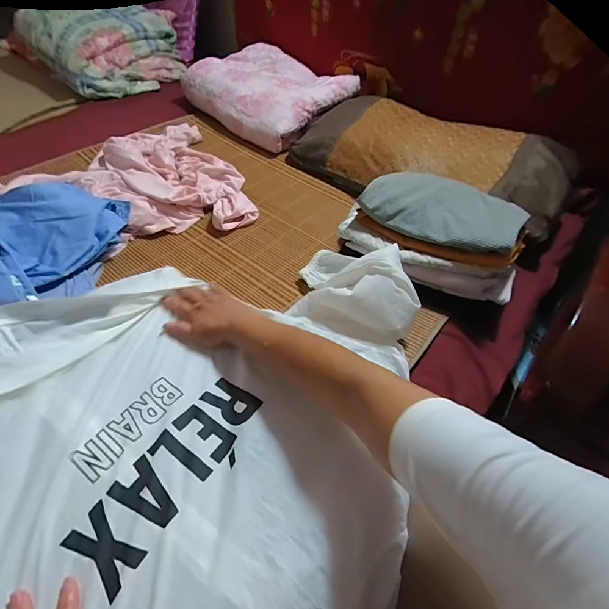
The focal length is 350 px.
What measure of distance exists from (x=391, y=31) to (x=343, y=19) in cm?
16.2

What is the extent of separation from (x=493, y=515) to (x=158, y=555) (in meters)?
0.320

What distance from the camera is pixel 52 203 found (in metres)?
0.619

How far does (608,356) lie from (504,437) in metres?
0.288

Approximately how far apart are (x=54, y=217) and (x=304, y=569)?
2.152 feet

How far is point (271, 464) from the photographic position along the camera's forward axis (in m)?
0.402

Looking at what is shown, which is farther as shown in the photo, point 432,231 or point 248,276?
point 248,276

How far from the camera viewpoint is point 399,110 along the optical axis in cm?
96.5

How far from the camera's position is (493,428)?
0.904 ft

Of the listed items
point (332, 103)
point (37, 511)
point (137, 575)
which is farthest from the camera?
point (332, 103)

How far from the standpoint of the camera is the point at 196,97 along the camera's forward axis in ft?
3.595

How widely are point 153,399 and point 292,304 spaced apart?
26.3 centimetres

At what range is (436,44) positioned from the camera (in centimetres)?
96.8

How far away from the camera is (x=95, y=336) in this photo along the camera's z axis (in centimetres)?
52.3

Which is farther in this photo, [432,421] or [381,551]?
[381,551]

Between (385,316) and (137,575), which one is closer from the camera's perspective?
(137,575)

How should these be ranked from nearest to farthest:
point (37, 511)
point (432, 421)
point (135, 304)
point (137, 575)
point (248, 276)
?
1. point (432, 421)
2. point (137, 575)
3. point (37, 511)
4. point (135, 304)
5. point (248, 276)

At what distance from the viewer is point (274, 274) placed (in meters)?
0.665

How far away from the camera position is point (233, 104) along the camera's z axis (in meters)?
1.021

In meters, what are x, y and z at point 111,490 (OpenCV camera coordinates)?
(-0.217, 0.209, 0.389)

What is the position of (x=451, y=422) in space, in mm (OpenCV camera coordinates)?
(119, 95, 281)

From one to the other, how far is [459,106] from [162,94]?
104.3 cm

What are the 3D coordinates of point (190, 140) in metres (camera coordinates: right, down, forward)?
(-0.324, -0.465, 0.986)
